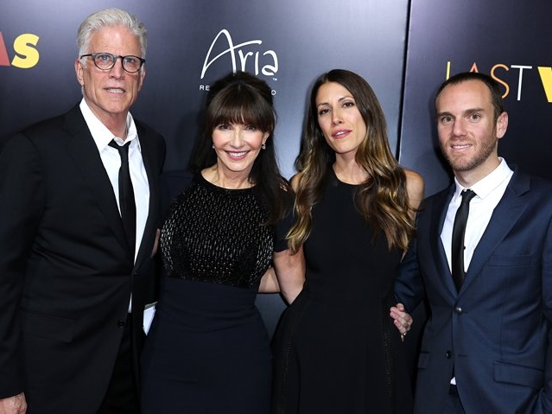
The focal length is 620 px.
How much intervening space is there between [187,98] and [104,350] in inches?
54.0

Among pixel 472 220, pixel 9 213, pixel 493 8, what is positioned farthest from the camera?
pixel 493 8

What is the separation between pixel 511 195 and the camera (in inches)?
88.9

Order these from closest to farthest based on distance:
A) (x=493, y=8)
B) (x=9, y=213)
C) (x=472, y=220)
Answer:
1. (x=9, y=213)
2. (x=472, y=220)
3. (x=493, y=8)

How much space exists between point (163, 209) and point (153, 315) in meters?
0.43

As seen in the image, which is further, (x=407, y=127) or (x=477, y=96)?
(x=407, y=127)

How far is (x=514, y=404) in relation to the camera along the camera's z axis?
215 cm

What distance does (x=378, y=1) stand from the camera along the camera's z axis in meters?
3.03

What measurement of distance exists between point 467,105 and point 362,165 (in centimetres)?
50

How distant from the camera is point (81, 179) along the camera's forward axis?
6.89 ft

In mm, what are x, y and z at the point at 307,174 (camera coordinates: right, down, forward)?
(143, -147, 2756)

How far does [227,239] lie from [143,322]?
482 millimetres

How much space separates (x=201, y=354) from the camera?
7.53 ft

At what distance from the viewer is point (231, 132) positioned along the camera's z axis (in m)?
2.38

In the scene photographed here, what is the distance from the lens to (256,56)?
120 inches

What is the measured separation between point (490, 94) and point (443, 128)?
0.73ft

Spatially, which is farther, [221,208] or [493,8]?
[493,8]

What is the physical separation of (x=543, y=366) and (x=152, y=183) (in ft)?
5.19

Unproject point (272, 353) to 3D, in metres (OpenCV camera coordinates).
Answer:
(-0.01, 0.62, 2.60)

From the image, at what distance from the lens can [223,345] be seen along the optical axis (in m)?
2.31

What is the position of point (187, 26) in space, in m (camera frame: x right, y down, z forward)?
(-0.43, -0.88, 3.03)

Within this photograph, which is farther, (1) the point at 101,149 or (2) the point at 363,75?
(2) the point at 363,75

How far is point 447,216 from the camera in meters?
2.45
